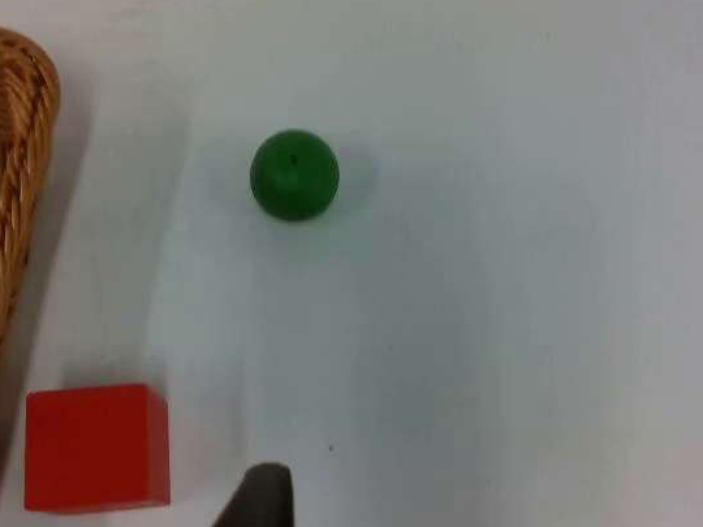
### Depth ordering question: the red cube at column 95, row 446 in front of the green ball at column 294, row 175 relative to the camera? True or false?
True

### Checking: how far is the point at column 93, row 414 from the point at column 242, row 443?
7.6 centimeters

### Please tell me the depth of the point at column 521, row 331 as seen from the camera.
39.4 centimeters

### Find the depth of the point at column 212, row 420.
37.3 centimeters

